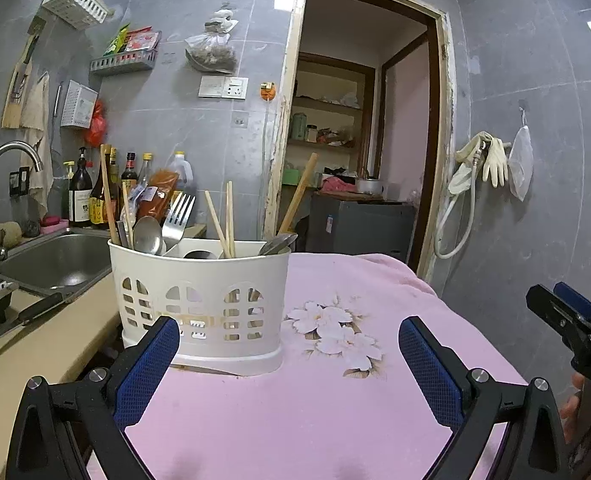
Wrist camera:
Input: Check: the white plastic utensil caddy seen at 200,298 nearer than 430 mm to camera? True or false?
Output: true
Input: Depth order question: does the surface at 190,446 come after the pink flowered cloth seen at 306,404 going away from the camera? True or false?
Output: false
Input: What depth would a depth sensor at the camera report for the surface at 316,174 in millimetres? No need to be exact. Tell me briefly.
Output: Relative to the camera, the surface at 316,174 sits at a depth of 2169 mm.
